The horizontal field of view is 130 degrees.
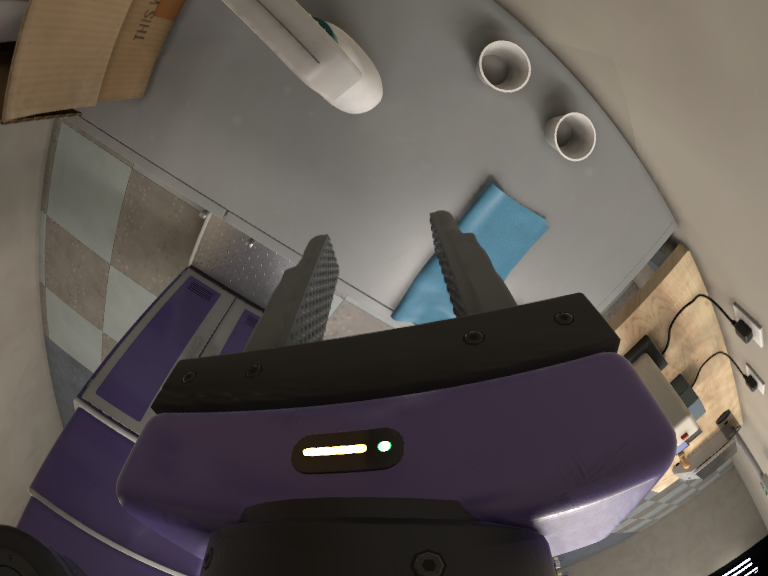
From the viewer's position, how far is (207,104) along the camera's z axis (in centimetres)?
35.5

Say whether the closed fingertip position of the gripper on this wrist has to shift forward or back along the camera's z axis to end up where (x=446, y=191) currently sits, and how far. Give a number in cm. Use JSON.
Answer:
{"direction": "forward", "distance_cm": 23.9}

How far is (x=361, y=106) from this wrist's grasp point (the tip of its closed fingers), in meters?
0.16

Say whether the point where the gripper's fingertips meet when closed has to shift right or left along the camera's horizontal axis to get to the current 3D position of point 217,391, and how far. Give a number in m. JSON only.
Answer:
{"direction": "left", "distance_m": 0.038}

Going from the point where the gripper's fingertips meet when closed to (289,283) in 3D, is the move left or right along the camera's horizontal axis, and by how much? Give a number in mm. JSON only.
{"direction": "left", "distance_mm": 38}

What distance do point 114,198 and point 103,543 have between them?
4.903 feet

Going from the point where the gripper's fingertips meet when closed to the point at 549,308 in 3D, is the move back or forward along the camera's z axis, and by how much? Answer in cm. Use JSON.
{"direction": "back", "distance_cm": 11.4}

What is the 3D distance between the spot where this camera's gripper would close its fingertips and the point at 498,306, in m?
0.10

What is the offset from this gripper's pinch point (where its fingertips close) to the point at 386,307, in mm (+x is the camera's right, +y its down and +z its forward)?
(4, 54, 333)

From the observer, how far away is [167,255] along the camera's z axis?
4.670ft

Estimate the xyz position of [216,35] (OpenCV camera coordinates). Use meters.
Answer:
(-0.212, -0.319, 0.308)

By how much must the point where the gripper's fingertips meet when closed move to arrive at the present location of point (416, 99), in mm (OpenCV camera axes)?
(40, -202, 179)

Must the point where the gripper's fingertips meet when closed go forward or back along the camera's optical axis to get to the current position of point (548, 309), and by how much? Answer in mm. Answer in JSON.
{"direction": "back", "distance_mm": 114}

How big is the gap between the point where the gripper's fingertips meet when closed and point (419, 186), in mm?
262

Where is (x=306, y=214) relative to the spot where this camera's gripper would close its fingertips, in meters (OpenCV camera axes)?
(-0.103, -0.074, 0.254)

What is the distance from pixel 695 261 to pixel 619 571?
956.0 centimetres

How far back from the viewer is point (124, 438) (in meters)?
0.62

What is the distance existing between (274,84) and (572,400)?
0.44 meters

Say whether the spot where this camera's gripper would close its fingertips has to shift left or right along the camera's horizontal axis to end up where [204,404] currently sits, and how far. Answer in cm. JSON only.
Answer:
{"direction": "left", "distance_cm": 4.0}

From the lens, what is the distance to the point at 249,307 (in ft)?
4.21
